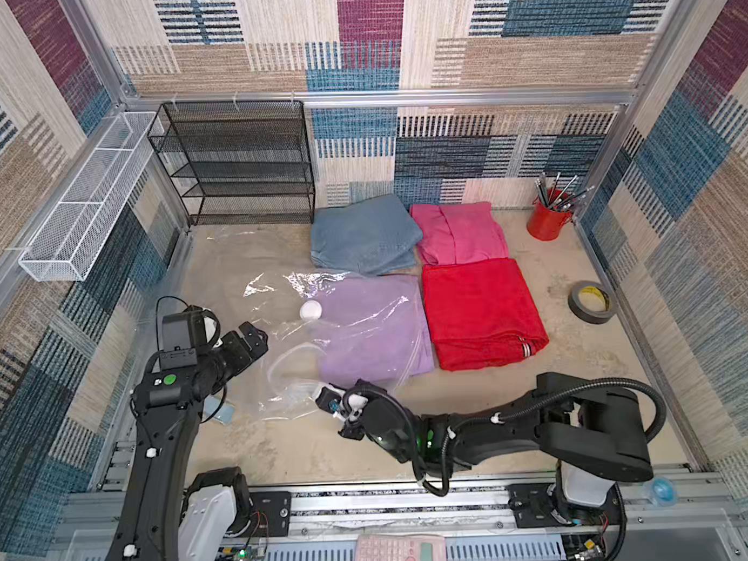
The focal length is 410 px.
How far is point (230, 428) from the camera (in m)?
0.86
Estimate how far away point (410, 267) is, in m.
1.11
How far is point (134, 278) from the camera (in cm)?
100.9
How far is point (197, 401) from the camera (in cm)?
54.4
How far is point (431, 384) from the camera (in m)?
0.90
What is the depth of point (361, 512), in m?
0.77
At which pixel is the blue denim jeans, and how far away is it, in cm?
(377, 235), 111.6 cm
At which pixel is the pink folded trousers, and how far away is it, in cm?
(450, 234), 109.7 cm
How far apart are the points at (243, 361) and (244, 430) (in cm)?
24.1
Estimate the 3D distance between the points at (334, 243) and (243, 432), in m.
0.50
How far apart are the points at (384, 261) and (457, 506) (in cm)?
55.8
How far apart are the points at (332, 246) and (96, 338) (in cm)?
56.5
